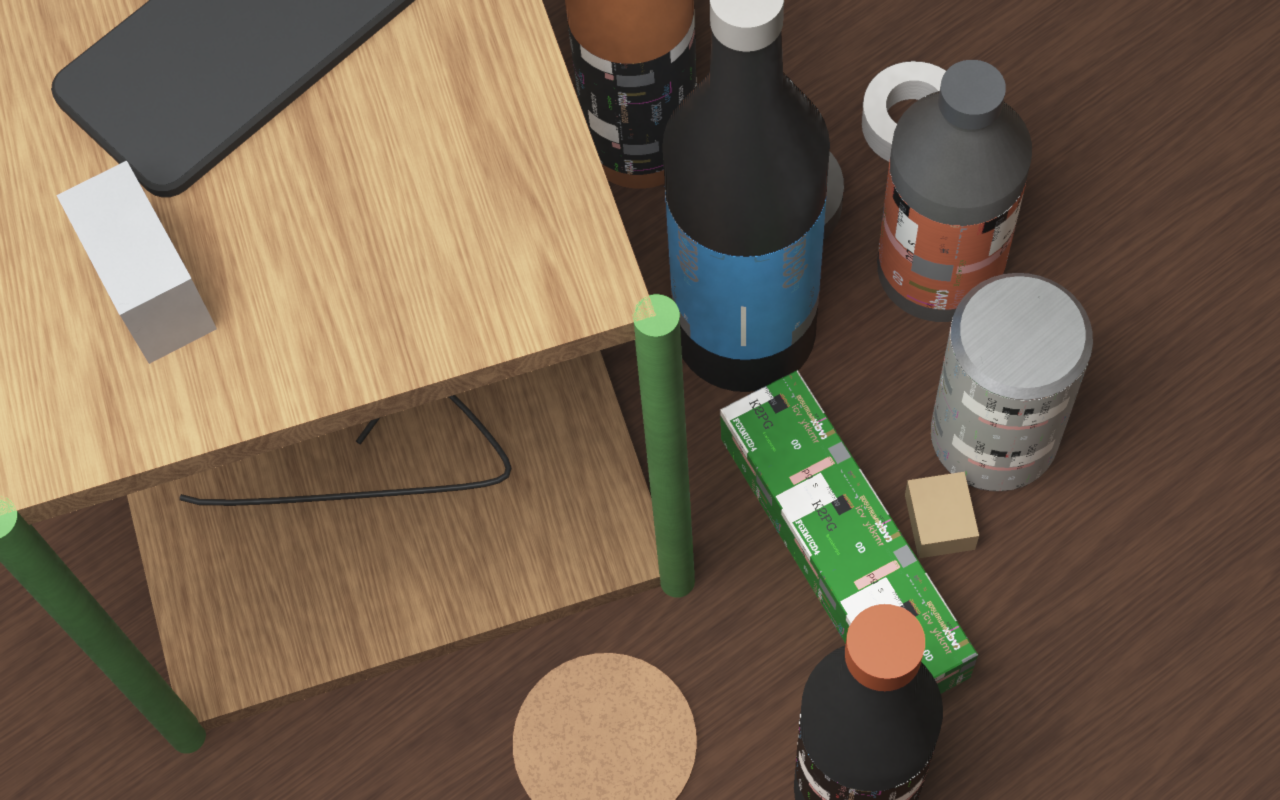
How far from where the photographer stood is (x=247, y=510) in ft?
3.530

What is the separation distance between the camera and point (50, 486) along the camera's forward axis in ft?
2.542

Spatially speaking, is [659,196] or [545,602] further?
[659,196]

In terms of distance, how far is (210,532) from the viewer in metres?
1.072

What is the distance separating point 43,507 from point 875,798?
0.375 m

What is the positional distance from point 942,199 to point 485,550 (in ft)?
0.941

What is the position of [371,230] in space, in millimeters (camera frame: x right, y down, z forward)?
(-104, -66, 814)

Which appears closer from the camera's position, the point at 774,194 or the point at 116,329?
the point at 116,329

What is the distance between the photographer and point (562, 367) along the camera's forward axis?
1.102m

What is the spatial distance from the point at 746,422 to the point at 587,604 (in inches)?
4.78

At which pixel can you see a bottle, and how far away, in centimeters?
[952,192], 100.4 centimeters

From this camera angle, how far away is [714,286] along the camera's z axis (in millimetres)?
1005

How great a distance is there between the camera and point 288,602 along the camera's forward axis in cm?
105.4

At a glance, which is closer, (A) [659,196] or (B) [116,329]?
(B) [116,329]

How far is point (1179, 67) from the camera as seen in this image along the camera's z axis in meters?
1.178

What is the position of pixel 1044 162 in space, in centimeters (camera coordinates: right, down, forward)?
(22.3, -13.1, 115.7)

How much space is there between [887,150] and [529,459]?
0.869ft

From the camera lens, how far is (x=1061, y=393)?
3.198ft
